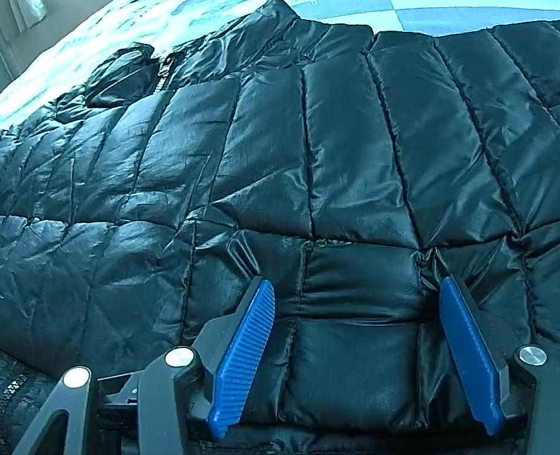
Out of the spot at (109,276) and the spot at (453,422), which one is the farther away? the spot at (109,276)
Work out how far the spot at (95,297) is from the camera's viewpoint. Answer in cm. 14 centimetres
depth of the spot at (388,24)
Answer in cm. 27 centimetres
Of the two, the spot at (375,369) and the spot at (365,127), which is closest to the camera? the spot at (375,369)
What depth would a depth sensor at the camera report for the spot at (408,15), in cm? 28 centimetres
